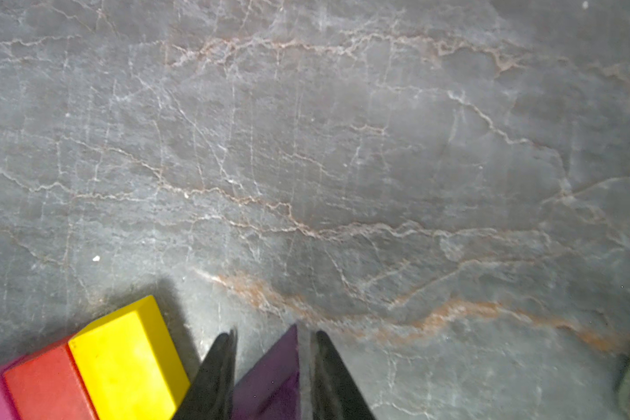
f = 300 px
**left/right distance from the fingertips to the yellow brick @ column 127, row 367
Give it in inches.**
2.2 left

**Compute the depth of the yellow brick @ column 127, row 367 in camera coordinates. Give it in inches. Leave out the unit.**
4.4

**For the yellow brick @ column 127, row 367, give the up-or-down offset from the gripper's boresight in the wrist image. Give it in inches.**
0.9 down

